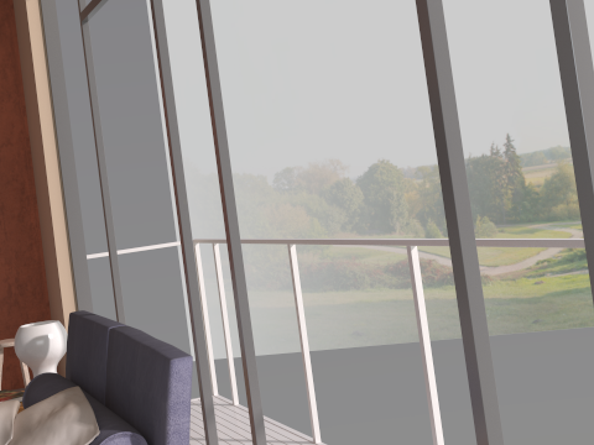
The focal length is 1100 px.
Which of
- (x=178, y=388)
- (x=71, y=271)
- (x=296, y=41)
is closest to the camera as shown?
(x=178, y=388)

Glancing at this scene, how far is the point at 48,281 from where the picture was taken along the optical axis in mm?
7270

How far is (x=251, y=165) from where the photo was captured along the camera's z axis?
24477 millimetres

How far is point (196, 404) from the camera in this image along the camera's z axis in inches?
274

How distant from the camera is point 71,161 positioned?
6.82 metres

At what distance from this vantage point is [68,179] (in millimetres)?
6820

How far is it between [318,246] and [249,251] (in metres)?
1.63

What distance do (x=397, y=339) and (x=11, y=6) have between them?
17360 millimetres

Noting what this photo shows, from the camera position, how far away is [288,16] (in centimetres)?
2393

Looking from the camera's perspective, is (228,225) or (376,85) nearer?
(228,225)

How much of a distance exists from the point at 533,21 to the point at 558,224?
4.20 meters

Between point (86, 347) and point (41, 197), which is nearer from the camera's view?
point (86, 347)

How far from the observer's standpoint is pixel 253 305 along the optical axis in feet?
81.1

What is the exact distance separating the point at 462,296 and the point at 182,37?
23.1m

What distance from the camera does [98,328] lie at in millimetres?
3922

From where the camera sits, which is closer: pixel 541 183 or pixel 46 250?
pixel 46 250

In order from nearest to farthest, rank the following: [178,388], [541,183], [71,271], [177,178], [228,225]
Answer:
[178,388], [228,225], [177,178], [71,271], [541,183]

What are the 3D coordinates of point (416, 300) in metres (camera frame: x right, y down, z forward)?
(0.46, 0.30, 4.23)

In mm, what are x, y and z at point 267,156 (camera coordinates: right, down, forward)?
(-645, -1472, 24338)

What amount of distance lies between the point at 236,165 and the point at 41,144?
58.2 ft

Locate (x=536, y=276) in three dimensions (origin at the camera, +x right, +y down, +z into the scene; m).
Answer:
(4.93, 1.10, 22.66)

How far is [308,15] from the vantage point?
23.8m

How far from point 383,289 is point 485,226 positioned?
262cm
